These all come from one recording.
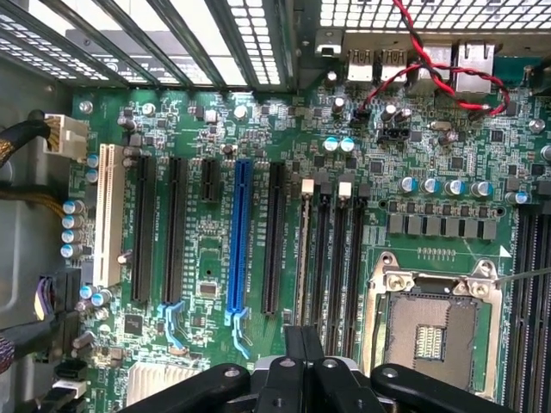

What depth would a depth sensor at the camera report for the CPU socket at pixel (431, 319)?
~19.7 cm
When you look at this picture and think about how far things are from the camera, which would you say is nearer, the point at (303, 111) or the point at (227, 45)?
the point at (227, 45)
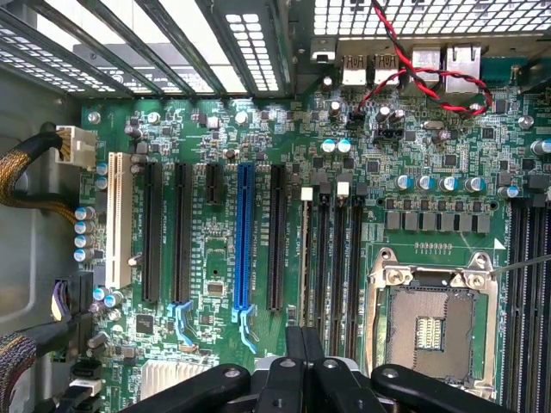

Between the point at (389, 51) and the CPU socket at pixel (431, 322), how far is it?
~16.1 cm
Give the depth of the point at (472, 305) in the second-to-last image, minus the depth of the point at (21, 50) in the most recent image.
3.9 cm
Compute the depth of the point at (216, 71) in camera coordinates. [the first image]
~18.1 cm
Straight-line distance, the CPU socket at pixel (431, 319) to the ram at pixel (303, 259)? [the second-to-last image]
~8.3 cm
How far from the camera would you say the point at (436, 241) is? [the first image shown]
~19.8 cm
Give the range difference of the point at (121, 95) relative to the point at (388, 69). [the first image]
~3.0 cm
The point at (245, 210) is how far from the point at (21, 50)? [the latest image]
~13.7 cm
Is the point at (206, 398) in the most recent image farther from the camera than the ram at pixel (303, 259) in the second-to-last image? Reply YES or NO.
NO
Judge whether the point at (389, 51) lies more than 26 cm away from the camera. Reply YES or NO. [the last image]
NO
